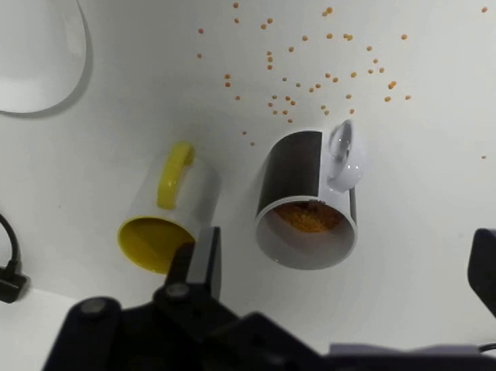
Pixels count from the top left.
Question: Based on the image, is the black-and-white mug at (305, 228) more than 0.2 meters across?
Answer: no

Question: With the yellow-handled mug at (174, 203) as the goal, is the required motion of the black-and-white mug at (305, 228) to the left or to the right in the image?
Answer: left

